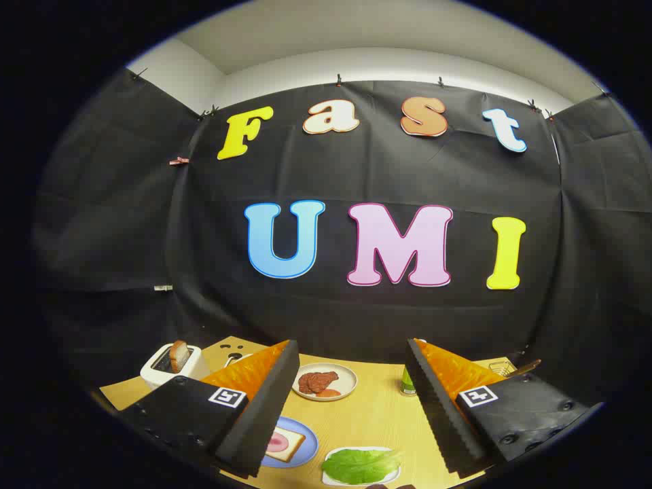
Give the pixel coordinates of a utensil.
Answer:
(521, 370)

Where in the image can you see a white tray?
(392, 475)

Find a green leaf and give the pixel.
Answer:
(359,465)

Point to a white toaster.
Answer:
[162, 370]

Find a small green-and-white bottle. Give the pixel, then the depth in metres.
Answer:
(407, 386), 0.436 metres

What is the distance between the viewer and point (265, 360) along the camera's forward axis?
4.34 inches

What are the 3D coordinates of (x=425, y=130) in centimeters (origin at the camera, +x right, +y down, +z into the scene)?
(36.8, -52.1, 70.3)

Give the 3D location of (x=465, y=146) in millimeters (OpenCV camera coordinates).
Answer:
(518, -449, 657)

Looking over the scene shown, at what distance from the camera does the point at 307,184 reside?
2.666 ft

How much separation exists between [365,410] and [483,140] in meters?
1.13

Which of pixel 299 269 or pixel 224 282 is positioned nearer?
pixel 299 269

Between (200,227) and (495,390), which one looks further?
(200,227)

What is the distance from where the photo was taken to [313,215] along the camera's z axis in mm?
797

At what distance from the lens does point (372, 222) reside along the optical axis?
2.428 feet

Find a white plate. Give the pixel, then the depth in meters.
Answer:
[343, 392], 0.487 meters

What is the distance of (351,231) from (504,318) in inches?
28.01

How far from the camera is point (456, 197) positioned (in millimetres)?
670

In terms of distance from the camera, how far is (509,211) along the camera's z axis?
612 mm

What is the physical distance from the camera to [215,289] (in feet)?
3.05

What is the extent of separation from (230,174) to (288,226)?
44.1cm

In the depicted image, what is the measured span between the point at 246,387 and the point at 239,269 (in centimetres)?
87.2

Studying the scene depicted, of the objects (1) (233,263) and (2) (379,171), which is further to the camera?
(1) (233,263)

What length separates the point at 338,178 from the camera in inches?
30.73
